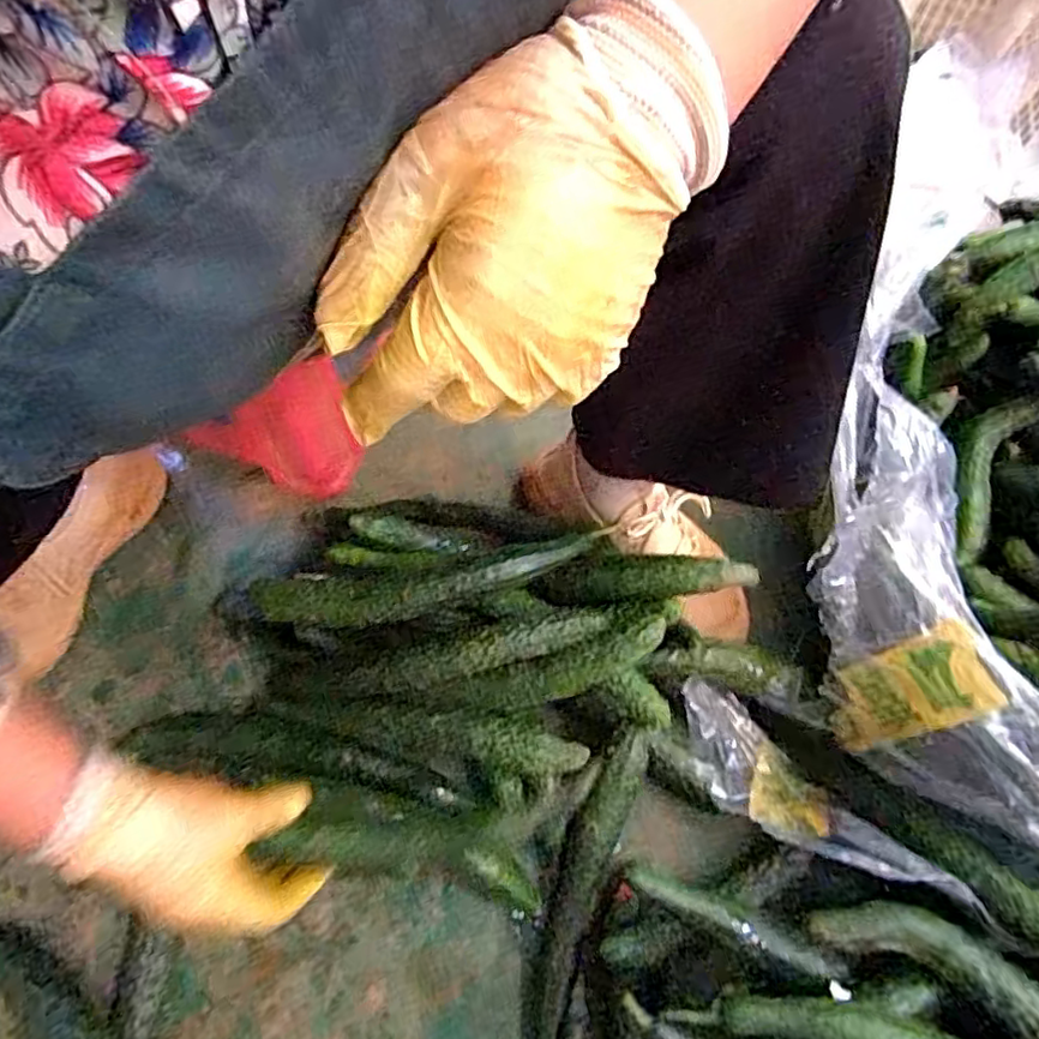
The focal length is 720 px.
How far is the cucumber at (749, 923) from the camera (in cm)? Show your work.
Endpoints: (632, 866), (843, 977)
Actual size ≈ 15.6 cm
Size in pixels = √((843 − 632)² + (977 − 866)²) = 238 px
Depth = focal length × actual size / size in pixels = 720 × 15.6 / 238 = 47.2 cm
